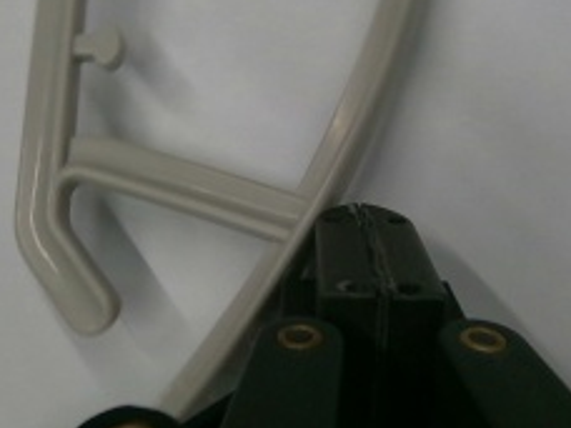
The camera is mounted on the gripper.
Say the depth of the crossbar seen at (189,186). In m, please. Number only. 0.137
the depth at point (554,108)? In m, please. Number only. 0.129
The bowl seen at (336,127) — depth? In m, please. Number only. bowl not found
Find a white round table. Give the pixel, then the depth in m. no white round table visible
